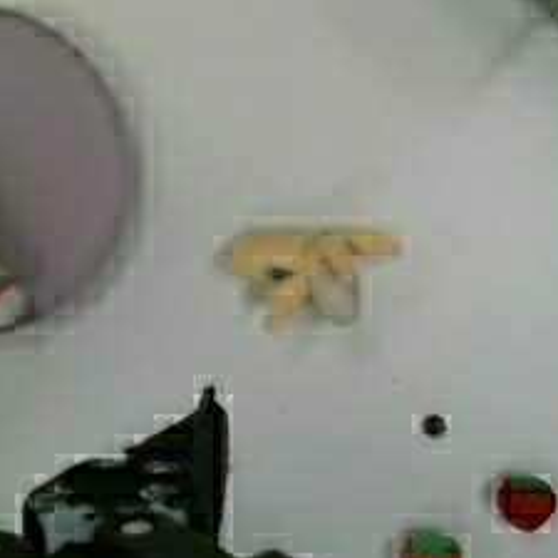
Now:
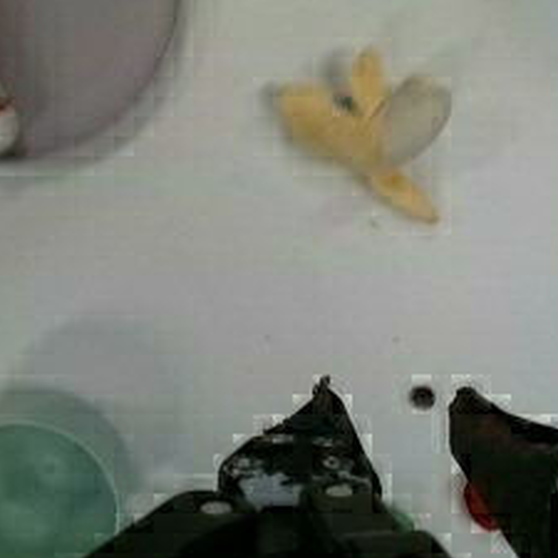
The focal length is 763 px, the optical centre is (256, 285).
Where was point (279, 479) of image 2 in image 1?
on the gripper
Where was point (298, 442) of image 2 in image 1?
on the gripper
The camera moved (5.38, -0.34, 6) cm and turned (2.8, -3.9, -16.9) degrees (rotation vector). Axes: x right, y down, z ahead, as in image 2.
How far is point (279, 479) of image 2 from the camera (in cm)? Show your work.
Match in image 1: it moves with the camera, so can't triangulate
Estimated depth ≈ 12.4 cm
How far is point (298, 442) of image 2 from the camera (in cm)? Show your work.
Match in image 1: it moves with the camera, so can't triangulate
Estimated depth ≈ 13.6 cm
